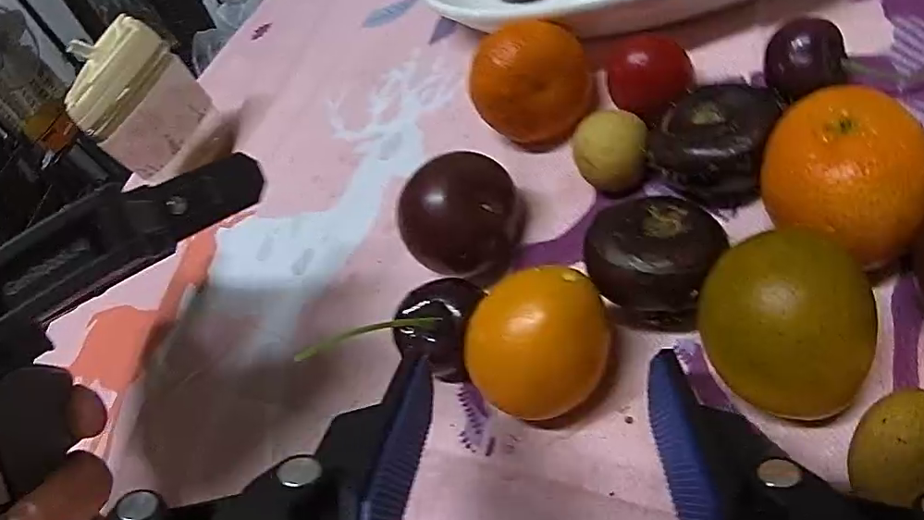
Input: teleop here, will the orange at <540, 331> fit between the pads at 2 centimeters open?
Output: no
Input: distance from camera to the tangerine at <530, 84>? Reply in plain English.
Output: In camera coordinates, the tangerine at <530, 84> has a depth of 18.8 centimeters.
